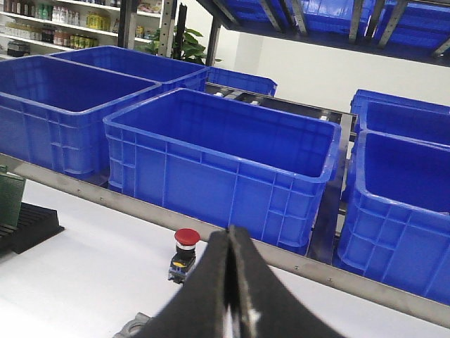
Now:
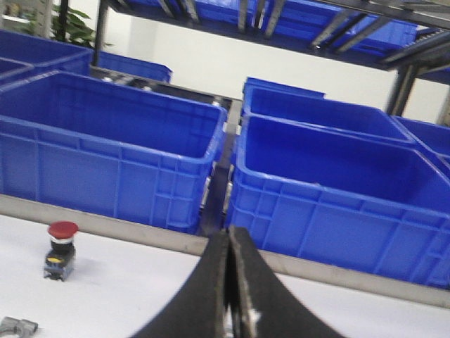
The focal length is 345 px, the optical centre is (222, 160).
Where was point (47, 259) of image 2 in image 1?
[172, 263]
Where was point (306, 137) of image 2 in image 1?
[435, 159]
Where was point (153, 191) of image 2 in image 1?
[267, 207]
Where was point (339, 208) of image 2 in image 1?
out of view
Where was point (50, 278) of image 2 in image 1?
[173, 281]
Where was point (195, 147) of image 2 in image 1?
[305, 163]
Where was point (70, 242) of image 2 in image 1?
[193, 249]
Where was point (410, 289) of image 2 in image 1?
out of view
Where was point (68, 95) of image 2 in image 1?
[188, 110]
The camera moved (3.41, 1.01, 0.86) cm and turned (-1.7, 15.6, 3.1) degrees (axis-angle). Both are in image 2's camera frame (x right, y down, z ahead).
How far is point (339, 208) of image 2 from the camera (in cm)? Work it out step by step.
Match in image 1: out of view, so can't triangulate
Depth by eye ≈ 56.2 cm
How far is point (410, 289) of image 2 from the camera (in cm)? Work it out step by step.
Match in image 1: out of view, so can't triangulate
Depth by eye ≈ 60.9 cm
